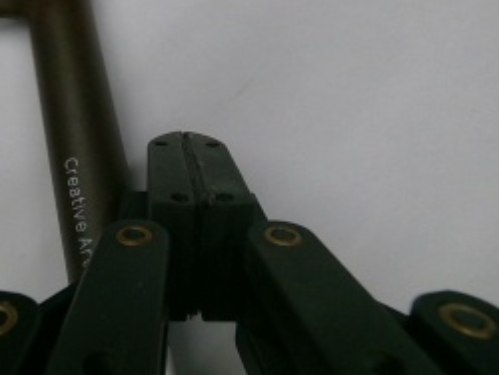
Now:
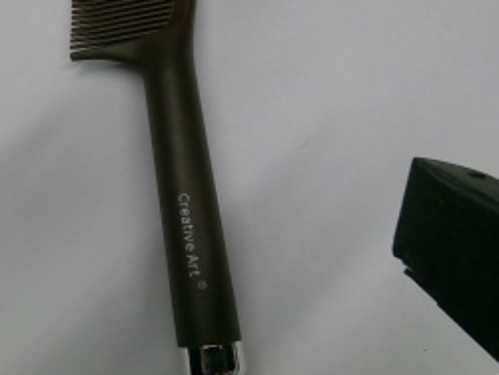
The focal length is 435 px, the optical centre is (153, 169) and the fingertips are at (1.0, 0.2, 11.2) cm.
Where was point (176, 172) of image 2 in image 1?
[67, 131]
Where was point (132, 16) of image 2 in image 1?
out of view
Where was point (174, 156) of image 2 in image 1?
[62, 113]
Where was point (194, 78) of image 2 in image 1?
[90, 20]
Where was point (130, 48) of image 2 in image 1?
out of view
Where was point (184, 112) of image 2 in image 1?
[74, 60]
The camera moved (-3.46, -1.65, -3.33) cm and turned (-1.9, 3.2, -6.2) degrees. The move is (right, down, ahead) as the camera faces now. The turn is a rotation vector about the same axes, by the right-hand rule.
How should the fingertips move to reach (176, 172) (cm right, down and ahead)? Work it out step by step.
Same point in image 1: (67, 131)
Lens distortion: small
With the camera's turn undone = (67, 131) rotated by (1.9, -3.2, 6.2) degrees = (47, 105)
Disparity in x = 47 - 176 = -129 px
Pixels from centre = 47 - 153 = -106 px
Depth = (focal length × move right - pixels from centre × move ahead) / disparity = (435 × (-3.46) - (-106) × (-3.33)) / (-129) = (-1505.1 - 352.98) / (-129) = -1858.08 / (-129) = 14.4 cm
Right of the camera = (x - centre x) × depth / focal length = (176 - 153) × 14.4 / 435 = 0.8 cm
Down from the camera = (y - centre y) × depth / focal length = (172 - 169) × 14.4 / 435 = 0.1 cm
Offset = (right, down, depth) - fingertips = (0.8, 0.1, 14.4) - (1.0, 0.2, 11.2) = (-0.2, -0.1, 3.2) cm
If I closed now, would that point be between the fingertips? no
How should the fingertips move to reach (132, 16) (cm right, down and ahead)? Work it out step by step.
Same point in image 1: out of view, so can't triangulate
Estimated depth ≈ 16.1 cm
Right of the camera = (x - centre x) × depth / focal length = (132 - 153) × 16.1 / 435 = -0.8 cm
Down from the camera = (y - centre y) × depth / focal length = (16 - 169) × 16.1 / 435 = -5.7 cm
Offset = (right, down, depth) - fingertips = (-0.8, -5.7, 16.1) - (1.0, 0.2, 11.2) = (-1.8, -5.9, 4.9) cm
If I closed now, would that point be between the fingertips? no
